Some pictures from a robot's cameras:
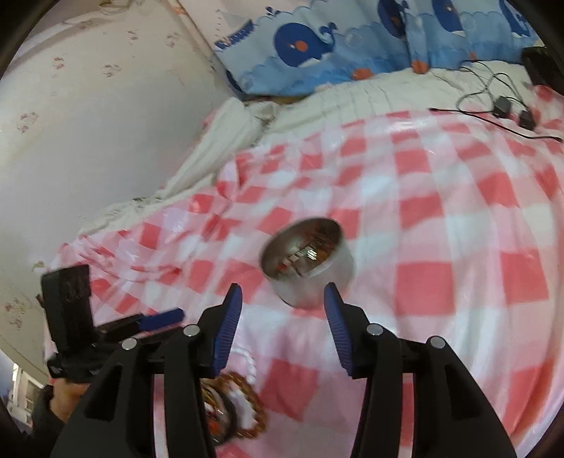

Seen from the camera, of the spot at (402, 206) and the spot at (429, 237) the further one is the spot at (402, 206).
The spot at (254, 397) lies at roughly 16.3 cm from the camera.
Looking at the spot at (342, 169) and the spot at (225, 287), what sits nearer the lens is the spot at (225, 287).
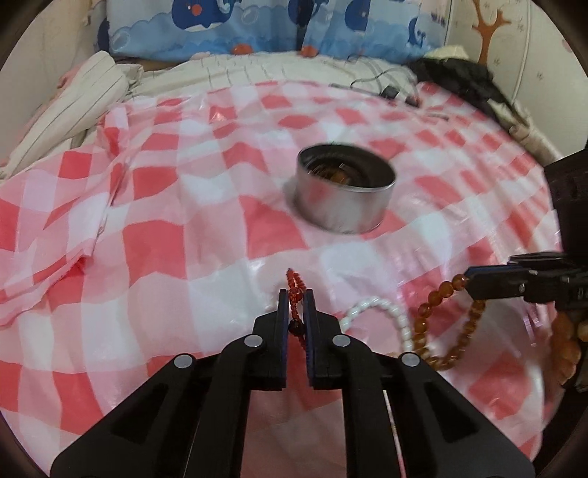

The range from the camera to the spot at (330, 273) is 16.0 cm.
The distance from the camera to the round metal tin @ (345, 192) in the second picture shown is 17.2 cm.
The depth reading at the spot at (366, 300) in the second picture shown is 15.1 cm.
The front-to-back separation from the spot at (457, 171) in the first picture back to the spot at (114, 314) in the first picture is 12.7 cm.
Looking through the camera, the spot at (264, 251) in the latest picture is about 16.2 cm away.
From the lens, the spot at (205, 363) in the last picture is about 7.0 cm away.
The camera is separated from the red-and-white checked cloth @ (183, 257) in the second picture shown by 15.0 cm.
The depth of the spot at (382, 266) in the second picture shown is 17.0 cm.
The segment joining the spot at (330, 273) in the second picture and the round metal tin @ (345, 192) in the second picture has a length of 6.5 cm.
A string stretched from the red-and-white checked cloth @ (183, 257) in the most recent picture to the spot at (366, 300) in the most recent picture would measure 13.5 cm.
